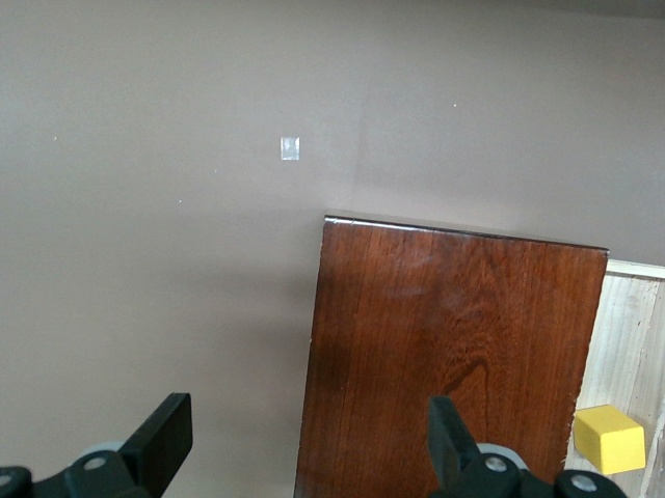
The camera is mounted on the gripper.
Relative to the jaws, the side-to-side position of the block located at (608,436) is 30.2cm right.
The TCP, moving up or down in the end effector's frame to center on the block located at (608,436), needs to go 15.6cm down.
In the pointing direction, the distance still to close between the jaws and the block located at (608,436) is 25.1cm.
